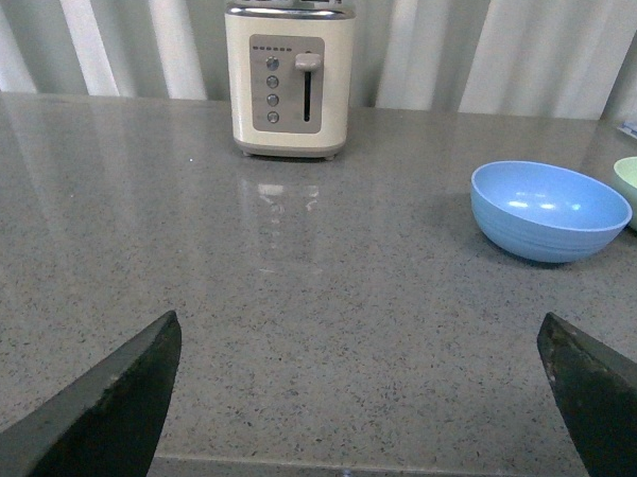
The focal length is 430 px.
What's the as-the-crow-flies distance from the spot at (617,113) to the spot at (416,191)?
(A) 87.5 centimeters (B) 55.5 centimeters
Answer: B
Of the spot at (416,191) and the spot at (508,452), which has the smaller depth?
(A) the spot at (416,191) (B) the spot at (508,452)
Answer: B
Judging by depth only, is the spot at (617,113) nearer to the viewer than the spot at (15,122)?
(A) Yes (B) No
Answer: B
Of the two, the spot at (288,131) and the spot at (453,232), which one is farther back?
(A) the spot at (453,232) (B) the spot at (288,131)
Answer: B
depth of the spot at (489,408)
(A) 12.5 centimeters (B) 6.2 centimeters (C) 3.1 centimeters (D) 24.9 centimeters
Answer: D
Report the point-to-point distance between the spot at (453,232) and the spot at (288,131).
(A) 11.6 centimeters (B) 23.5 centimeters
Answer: B
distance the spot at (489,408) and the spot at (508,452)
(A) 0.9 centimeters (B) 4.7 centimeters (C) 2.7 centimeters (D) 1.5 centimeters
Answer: C
